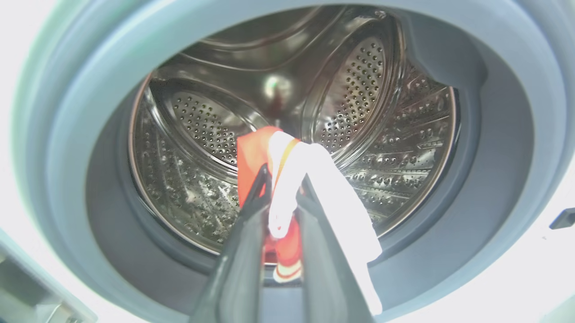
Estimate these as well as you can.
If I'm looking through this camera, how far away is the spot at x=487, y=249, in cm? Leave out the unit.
17.7

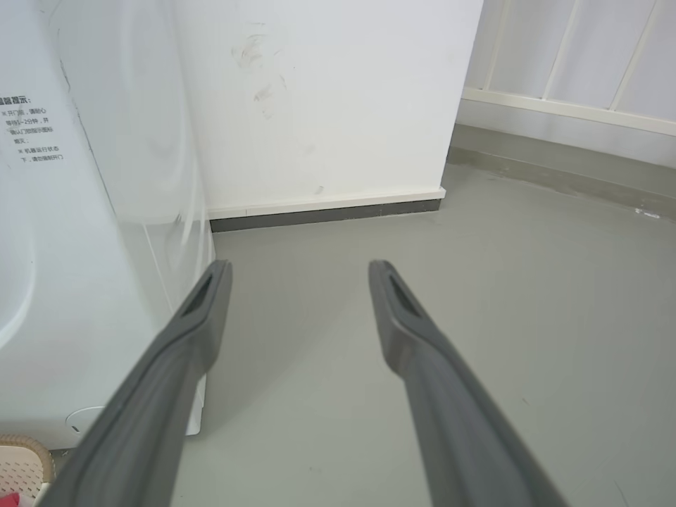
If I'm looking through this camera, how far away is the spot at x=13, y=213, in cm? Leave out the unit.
26.1

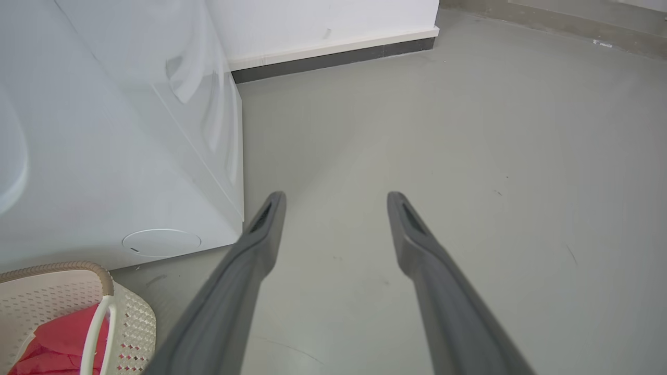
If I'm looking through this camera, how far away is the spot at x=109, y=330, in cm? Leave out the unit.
31.2

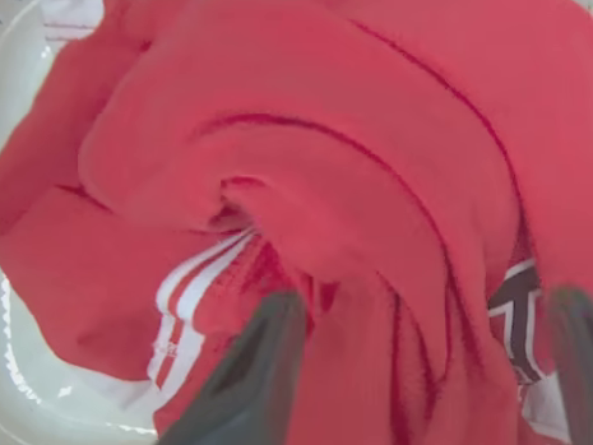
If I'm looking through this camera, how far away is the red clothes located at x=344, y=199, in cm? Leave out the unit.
14.1

